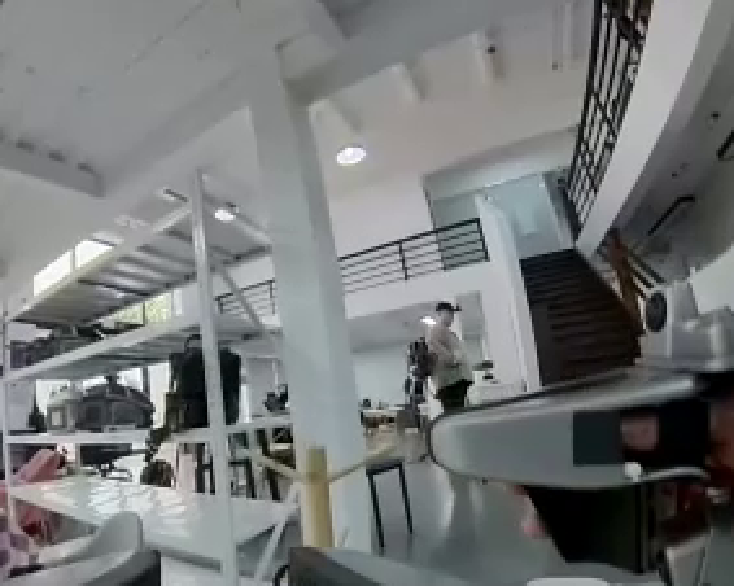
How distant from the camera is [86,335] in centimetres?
194.9

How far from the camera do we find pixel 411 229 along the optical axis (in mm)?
8135

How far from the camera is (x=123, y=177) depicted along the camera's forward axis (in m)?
2.32

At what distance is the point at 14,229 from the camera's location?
2.60m

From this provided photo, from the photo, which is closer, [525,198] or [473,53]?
[473,53]

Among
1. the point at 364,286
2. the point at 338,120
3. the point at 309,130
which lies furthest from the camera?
the point at 364,286

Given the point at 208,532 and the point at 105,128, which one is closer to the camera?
the point at 208,532

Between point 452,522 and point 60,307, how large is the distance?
2.88m

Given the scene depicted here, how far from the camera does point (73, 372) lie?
1.95m

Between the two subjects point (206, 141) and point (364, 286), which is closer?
point (206, 141)

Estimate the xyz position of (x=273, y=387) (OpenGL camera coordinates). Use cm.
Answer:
(-168.1, -175.9, -699.4)

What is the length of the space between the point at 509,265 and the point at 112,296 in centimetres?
300.2

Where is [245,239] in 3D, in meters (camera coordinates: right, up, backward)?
(-0.559, 0.264, -1.796)

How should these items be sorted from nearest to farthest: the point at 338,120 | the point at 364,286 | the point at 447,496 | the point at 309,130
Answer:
the point at 309,130
the point at 447,496
the point at 338,120
the point at 364,286

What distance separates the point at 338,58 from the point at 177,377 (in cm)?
168.6

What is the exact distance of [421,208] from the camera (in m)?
8.19

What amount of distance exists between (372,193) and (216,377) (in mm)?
7609

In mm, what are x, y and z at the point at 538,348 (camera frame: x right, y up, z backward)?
(1353, -399, -3149)

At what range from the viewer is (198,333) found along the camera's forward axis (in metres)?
1.39

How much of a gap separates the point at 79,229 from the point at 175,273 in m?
1.52

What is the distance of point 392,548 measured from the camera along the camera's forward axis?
1.91 m

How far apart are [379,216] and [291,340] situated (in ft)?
22.64

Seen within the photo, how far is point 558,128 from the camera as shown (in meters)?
7.47
